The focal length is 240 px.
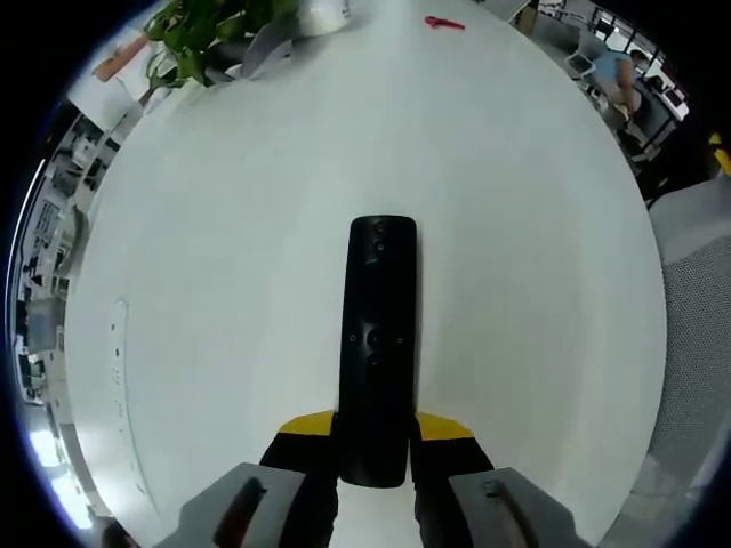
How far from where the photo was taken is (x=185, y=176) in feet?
0.58

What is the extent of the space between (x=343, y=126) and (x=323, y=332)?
6.50 inches

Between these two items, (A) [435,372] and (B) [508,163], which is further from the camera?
(B) [508,163]

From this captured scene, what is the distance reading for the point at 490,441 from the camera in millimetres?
114

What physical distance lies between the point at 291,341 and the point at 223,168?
0.18 meters

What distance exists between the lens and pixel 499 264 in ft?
0.44

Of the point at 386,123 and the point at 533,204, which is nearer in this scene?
the point at 533,204

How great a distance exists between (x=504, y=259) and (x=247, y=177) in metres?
0.20

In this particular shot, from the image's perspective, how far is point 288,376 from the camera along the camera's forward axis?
0.13m

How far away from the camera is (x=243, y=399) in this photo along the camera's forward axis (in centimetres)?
13.1

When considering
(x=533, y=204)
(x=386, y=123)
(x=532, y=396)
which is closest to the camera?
(x=532, y=396)

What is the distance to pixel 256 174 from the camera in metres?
0.16

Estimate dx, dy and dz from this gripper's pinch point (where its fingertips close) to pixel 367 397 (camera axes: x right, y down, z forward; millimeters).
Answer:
(-2, -2, -19)

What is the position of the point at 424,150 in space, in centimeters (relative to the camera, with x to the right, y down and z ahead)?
(3.4, -10.6, 15.3)

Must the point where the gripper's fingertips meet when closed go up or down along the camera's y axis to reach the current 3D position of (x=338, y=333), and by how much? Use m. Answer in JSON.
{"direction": "up", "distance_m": 0.028}

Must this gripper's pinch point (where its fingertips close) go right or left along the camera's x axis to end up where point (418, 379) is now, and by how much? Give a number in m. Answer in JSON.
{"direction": "right", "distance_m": 0.025}

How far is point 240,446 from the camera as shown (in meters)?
0.12

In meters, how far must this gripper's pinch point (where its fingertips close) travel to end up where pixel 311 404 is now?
0.04

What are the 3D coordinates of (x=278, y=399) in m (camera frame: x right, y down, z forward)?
(-0.062, 0.065, 0.130)

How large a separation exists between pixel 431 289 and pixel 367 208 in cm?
6.5

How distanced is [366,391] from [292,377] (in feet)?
0.17

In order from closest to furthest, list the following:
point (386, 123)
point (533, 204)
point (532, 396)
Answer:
1. point (532, 396)
2. point (533, 204)
3. point (386, 123)

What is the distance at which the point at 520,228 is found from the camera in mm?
136

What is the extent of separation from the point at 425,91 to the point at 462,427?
263 mm

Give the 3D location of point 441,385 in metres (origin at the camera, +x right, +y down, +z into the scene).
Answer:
(0.035, 0.051, 0.124)

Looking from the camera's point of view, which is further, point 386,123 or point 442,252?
point 386,123

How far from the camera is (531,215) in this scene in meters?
0.14
